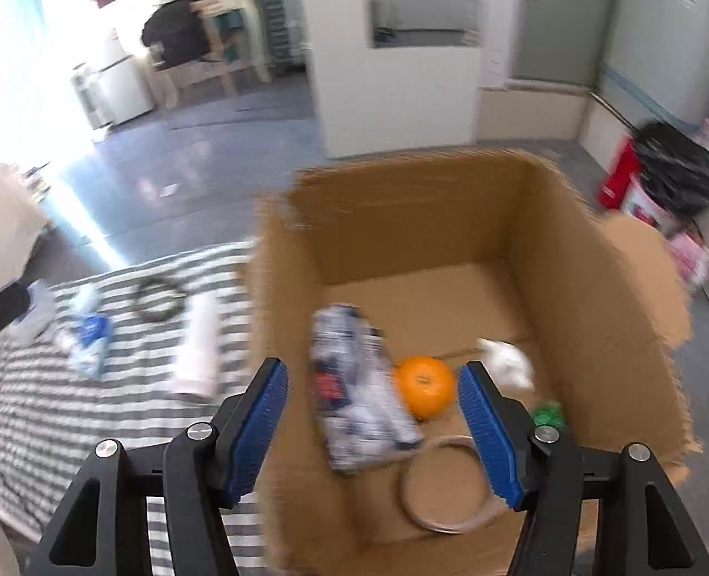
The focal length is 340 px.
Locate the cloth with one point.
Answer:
(70, 419)

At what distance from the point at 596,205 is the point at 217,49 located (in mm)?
1961

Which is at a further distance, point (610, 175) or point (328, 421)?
point (610, 175)

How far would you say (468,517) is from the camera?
23.4 centimetres

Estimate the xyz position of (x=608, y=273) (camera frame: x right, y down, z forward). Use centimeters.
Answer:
(18.7, -0.9, 20.0)

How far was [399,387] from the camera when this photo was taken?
275 millimetres

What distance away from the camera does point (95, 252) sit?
1219 millimetres

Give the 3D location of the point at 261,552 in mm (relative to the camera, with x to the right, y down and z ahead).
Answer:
(-77, 209, 202)

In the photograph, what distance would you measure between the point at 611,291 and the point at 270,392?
238mm

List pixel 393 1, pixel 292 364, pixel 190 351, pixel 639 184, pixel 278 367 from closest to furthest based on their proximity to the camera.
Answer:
pixel 278 367 < pixel 292 364 < pixel 190 351 < pixel 639 184 < pixel 393 1

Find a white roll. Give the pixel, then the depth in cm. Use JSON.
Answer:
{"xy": [198, 348], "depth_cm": 28.7}

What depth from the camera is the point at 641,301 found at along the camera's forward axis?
170 mm

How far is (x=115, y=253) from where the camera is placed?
3.908 feet

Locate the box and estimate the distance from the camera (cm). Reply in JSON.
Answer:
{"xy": [617, 271], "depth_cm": 19.1}

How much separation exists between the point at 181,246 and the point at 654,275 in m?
1.302

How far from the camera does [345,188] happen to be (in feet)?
0.915

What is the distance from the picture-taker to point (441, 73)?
1023 mm

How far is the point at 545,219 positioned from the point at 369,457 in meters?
0.248

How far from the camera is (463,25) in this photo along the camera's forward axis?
7.785 ft

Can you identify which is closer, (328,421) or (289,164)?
(328,421)
